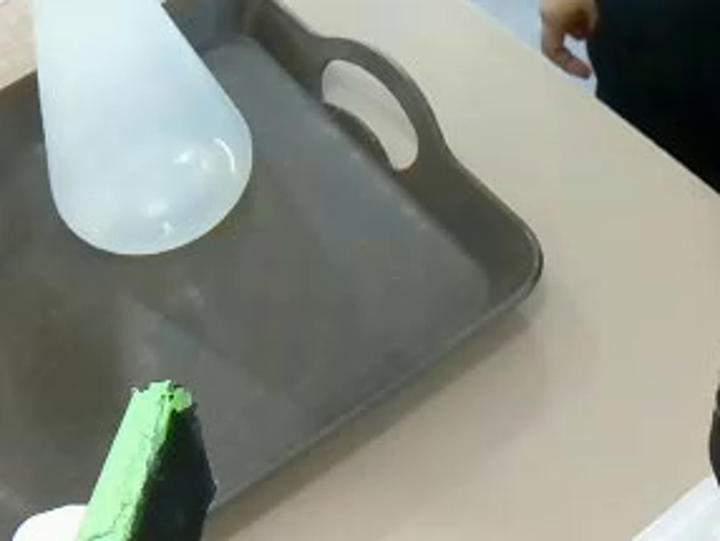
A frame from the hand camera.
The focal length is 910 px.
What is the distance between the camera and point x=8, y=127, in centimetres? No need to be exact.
About 49 cm
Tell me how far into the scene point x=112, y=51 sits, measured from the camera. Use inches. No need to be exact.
About 14 in
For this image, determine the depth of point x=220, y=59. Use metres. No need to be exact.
About 0.52 m
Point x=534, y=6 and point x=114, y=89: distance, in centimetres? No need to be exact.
About 159 cm
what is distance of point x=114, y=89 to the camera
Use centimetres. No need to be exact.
About 37 cm
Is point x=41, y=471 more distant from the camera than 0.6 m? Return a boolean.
False
